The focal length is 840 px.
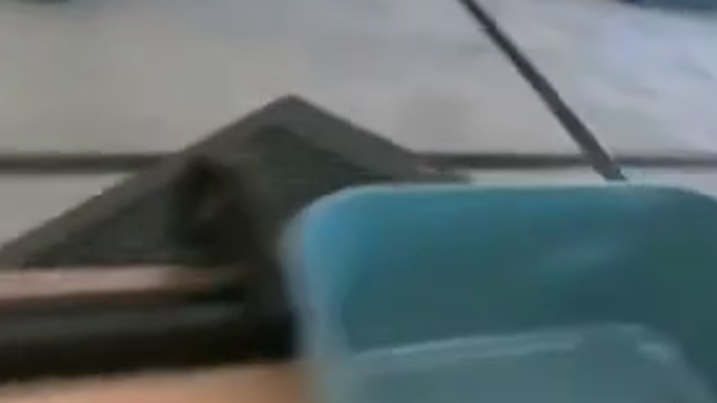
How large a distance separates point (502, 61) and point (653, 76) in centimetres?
54.6

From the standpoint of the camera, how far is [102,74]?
2105 mm

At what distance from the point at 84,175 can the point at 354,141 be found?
102.9cm

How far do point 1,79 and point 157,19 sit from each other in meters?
0.500

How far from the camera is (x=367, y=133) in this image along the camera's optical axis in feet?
3.013

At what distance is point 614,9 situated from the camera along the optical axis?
3.196 meters

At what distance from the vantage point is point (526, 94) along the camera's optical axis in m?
2.423

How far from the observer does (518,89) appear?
244.2 centimetres

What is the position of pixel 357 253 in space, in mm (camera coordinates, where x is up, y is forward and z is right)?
(-15, 241, 0)

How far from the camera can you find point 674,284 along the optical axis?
27.5 cm

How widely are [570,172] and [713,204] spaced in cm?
190.3

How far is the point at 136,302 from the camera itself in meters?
0.253

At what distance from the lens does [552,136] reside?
88.77 inches

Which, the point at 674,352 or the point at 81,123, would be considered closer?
the point at 674,352

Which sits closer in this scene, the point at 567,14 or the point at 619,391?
the point at 619,391

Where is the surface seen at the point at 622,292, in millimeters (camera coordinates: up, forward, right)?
(-31, 281, 91)

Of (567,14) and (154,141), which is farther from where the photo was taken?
(567,14)

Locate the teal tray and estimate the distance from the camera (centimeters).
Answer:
(552,341), 28.1 centimeters
